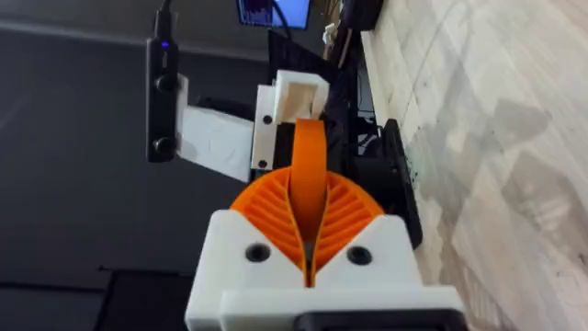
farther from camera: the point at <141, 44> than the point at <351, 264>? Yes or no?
Yes.
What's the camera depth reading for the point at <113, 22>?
From the viewpoint of this photo, the point at <113, 22> is 297 centimetres away.
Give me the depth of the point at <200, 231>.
The estimated depth of the point at <200, 231> from the camera is 209 centimetres.
